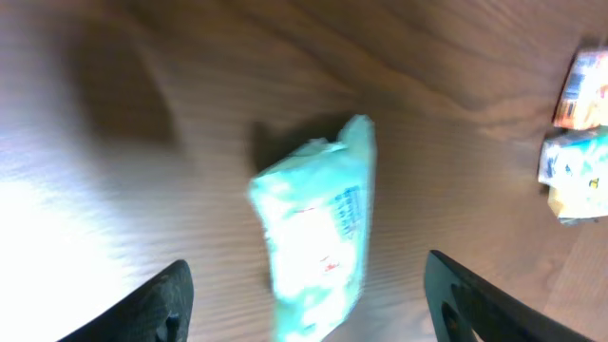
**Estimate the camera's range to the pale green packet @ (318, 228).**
0.141 meters

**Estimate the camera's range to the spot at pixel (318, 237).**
0.143 meters

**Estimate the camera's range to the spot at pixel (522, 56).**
0.261 meters

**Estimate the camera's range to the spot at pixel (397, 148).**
0.207 meters

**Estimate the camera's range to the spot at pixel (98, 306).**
0.130 meters

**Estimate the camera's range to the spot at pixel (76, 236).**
0.118 meters

